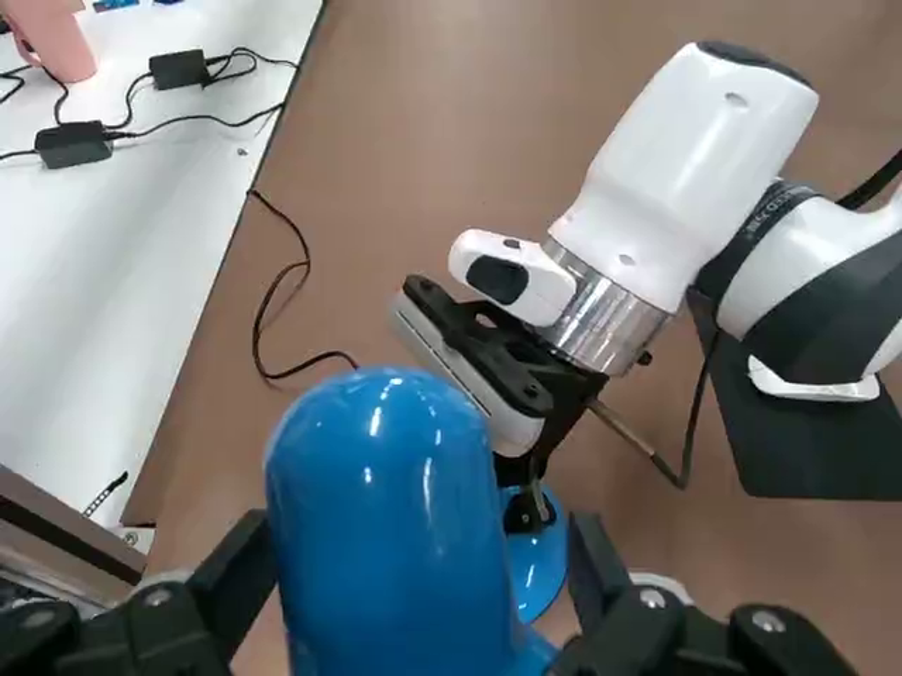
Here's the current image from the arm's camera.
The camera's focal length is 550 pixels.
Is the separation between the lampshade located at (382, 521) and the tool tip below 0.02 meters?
no
